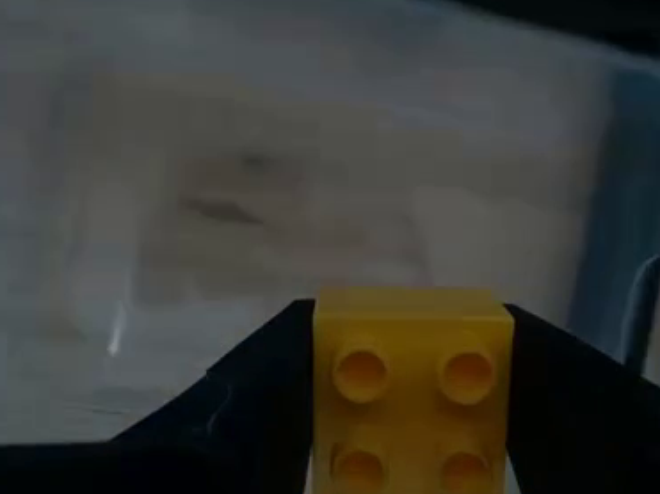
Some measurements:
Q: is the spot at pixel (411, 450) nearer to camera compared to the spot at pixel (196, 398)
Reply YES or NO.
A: NO
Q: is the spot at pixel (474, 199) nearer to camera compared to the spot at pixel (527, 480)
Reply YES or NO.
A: NO
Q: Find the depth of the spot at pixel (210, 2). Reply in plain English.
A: About 0.190 m from the camera.
